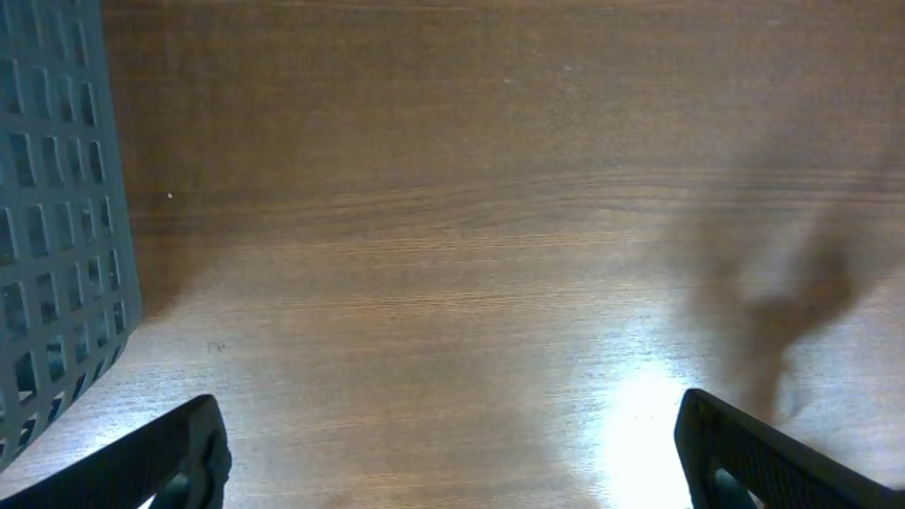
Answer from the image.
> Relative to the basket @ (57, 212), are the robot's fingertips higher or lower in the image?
In the image, the robot's fingertips appear lower than the basket @ (57, 212).
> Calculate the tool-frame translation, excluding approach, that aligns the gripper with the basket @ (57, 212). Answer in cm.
Go 23 centimeters to the left and 2 centimeters down.
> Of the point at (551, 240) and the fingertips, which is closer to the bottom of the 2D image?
The fingertips are nearer the bottom of the 2D image than the point at (551, 240).
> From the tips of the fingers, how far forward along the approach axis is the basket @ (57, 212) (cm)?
Roughly 18 centimeters ahead of the tips.
